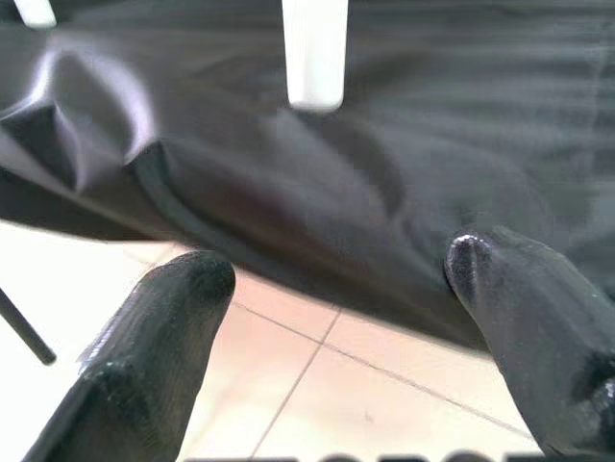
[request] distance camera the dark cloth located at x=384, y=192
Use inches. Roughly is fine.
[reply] Estimated at 4 in.
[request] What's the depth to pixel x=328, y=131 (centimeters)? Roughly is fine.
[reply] I'd estimate 13 cm.
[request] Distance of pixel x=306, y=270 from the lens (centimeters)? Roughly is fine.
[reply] Somewhere near 11 cm.
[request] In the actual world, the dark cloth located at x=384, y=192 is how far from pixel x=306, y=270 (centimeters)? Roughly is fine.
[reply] Close to 3 cm.
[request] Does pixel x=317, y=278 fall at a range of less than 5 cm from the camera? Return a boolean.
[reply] false
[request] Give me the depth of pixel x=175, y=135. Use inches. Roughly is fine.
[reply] The depth is 5 in.
